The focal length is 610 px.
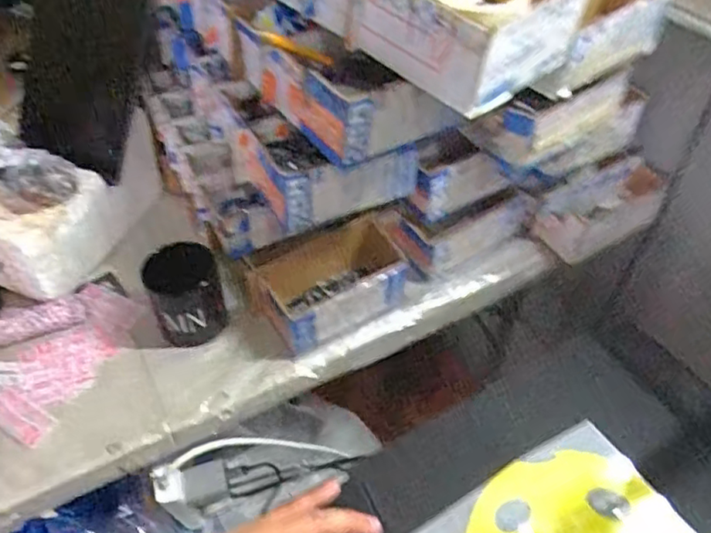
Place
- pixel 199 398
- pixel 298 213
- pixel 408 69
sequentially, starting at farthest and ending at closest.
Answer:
1. pixel 199 398
2. pixel 298 213
3. pixel 408 69

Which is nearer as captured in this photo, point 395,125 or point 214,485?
point 395,125

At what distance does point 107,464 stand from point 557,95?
23.56 inches

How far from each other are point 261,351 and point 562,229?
1.309 ft

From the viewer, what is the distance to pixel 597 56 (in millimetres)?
606

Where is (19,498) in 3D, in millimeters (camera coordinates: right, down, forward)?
(-333, 230, 601)

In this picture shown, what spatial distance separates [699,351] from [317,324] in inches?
23.21

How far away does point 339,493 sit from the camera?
0.452 metres

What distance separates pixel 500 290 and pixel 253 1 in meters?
0.459

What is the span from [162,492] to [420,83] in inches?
20.18

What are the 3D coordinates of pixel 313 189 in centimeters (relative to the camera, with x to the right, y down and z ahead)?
(-4.0, -7.4, 58.2)

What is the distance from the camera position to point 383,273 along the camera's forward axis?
679 mm

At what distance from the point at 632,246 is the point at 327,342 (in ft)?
1.570

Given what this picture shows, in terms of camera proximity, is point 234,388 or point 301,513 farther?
point 234,388

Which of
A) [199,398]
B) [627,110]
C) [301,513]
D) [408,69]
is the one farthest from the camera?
[627,110]

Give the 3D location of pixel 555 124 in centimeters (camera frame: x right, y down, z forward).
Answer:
(20.8, -14.7, 63.0)

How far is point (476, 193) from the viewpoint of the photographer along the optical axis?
74.3cm

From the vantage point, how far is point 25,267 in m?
0.713

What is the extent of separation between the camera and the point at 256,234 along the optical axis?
2.220 feet

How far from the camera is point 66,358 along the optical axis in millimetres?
708

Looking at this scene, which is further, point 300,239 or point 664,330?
point 664,330

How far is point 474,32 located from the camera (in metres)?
0.437

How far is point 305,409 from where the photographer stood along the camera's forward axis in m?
0.863
